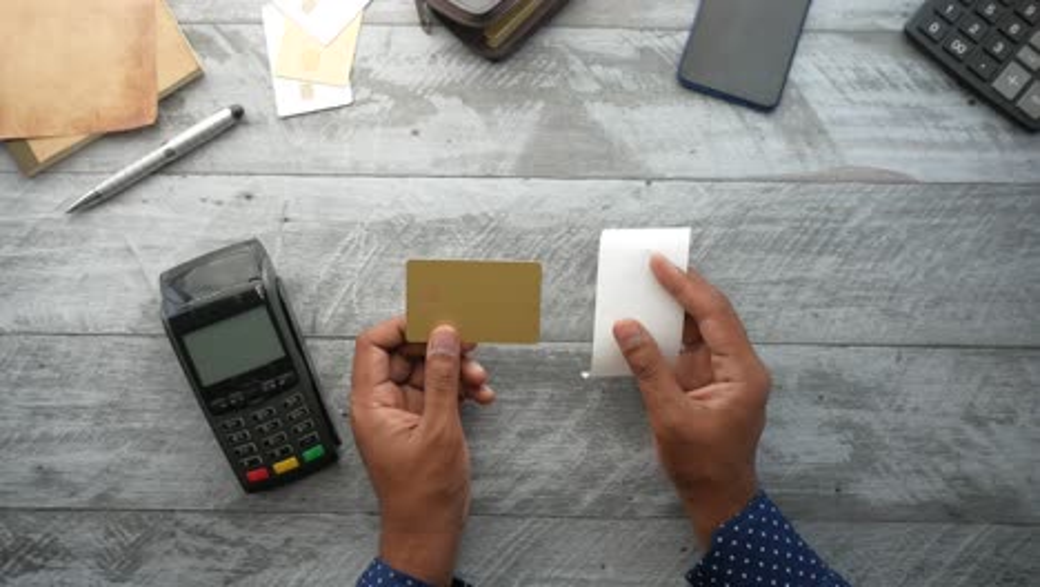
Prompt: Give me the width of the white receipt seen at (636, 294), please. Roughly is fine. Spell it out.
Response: six centimetres

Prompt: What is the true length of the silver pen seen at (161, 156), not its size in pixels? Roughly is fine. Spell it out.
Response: fourteen centimetres

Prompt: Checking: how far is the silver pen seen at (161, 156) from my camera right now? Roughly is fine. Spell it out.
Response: ninety-six centimetres

